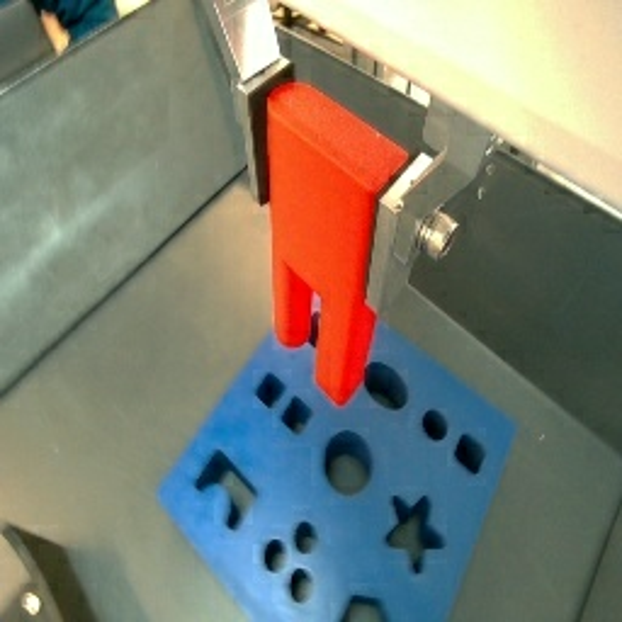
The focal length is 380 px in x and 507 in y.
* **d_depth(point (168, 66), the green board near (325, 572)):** no green board in this image
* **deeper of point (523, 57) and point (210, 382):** point (210, 382)
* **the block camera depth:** 14 cm
